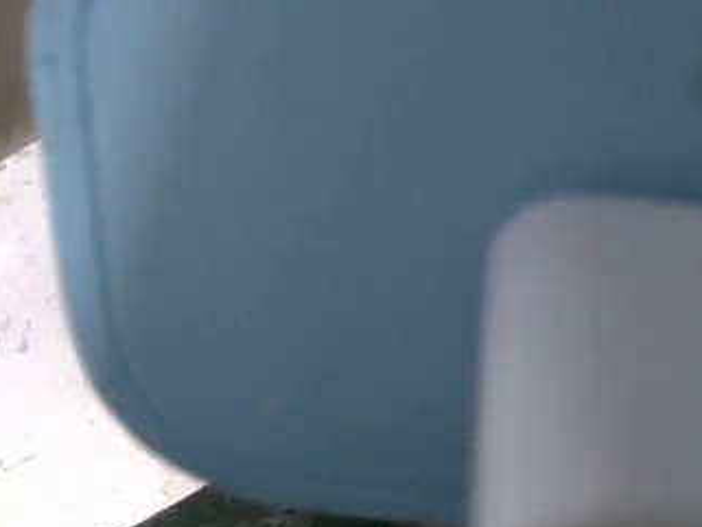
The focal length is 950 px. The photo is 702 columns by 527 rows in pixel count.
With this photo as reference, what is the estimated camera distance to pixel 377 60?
52 mm

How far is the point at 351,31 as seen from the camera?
52 mm

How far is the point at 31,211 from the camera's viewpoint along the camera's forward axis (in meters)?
0.187

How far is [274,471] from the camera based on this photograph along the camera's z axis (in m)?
0.066

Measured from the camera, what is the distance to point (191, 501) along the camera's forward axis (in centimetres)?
9.4

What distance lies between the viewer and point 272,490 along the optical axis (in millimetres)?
67

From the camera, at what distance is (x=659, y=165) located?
52 mm

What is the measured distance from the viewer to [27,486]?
207mm

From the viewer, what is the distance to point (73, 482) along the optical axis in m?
0.205
